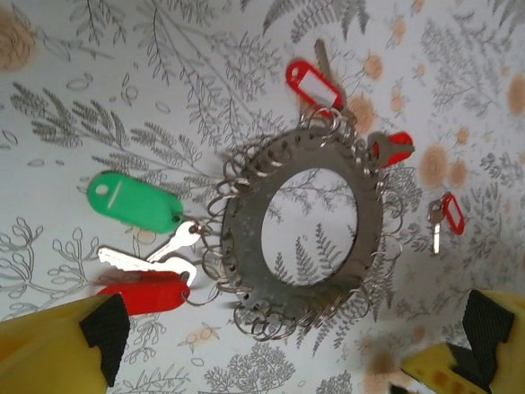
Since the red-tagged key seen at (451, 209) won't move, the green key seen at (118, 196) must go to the right in the image to meet it.
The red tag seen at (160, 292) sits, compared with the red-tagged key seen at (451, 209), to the left in the photo.
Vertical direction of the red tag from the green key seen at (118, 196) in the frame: down
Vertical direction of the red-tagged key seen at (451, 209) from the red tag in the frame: up
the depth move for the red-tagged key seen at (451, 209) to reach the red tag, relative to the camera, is closer
